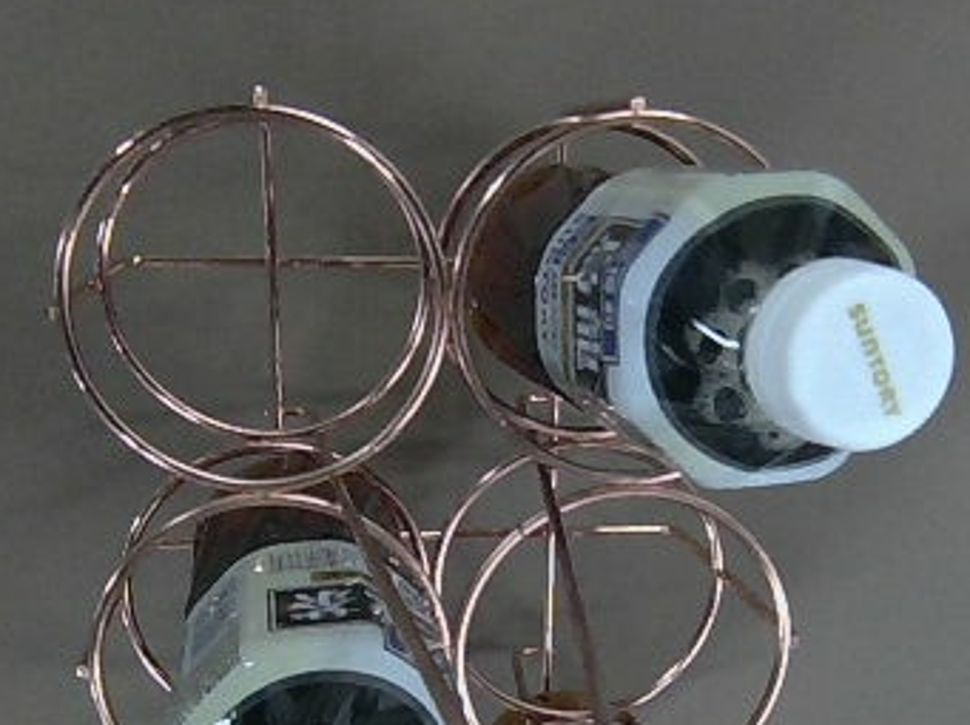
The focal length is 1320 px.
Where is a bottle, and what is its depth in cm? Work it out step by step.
Position in the image: (746, 319)
Opposite edges: (703, 484), (715, 174)
Size in pixels = √((715 - 703)² + (484 - 174)²) = 310 px
Real size ≈ 6.3 cm
Distance = focal length · real size / size in pixels = 1320 · 6.3 / 310 = 26.8 cm
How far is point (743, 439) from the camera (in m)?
0.269
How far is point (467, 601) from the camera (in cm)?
48.2
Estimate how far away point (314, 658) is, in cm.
28.8
